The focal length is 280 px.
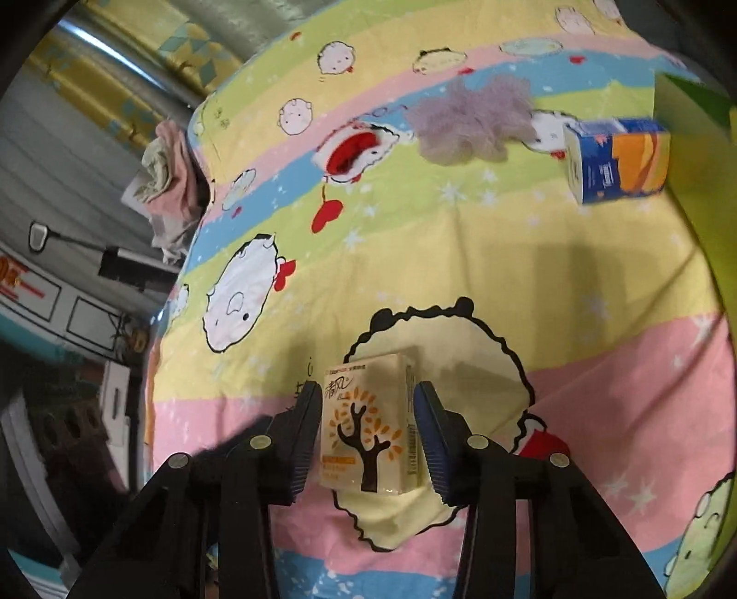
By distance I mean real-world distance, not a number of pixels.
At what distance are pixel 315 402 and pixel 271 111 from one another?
0.56 metres

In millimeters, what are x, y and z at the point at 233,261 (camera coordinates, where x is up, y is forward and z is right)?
(74, 352, -180)

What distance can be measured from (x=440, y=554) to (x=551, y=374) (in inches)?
4.16

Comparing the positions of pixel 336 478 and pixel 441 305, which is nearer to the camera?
pixel 336 478

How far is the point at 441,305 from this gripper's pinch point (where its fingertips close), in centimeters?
7.0

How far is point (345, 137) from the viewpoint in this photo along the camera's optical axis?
0.856 ft

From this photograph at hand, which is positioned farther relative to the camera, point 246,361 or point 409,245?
point 246,361

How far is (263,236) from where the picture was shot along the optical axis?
33.0cm

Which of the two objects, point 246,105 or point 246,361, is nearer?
point 246,361

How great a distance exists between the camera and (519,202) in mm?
159

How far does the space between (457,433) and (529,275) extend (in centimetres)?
10.4

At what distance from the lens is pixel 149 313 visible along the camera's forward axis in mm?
1757

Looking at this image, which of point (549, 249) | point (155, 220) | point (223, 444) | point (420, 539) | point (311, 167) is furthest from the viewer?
point (155, 220)

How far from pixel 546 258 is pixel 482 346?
0.06 metres

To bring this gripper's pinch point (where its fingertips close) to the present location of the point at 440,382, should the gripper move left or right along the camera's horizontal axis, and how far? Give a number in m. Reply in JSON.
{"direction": "right", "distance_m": 0.039}

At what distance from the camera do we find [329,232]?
25.4 cm

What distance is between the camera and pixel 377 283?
0.652 feet

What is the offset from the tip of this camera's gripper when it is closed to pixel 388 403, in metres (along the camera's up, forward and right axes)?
(-0.006, 0.004, 0.010)

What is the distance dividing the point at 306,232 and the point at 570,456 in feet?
0.93

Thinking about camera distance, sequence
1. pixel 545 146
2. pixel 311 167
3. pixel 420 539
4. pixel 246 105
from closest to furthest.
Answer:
pixel 420 539 → pixel 545 146 → pixel 311 167 → pixel 246 105

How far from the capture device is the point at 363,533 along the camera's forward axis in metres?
0.12

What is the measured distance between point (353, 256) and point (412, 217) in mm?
56

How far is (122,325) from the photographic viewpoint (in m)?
1.63

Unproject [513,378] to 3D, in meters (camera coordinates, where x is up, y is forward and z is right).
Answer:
(-0.031, 0.125, 0.074)

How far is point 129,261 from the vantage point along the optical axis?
0.94 m

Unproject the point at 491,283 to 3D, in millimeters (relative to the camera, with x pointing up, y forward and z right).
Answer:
(18, 152, 72)

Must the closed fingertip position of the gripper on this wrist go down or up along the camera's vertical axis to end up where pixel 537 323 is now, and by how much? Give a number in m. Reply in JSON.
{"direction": "up", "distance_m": 0.032}
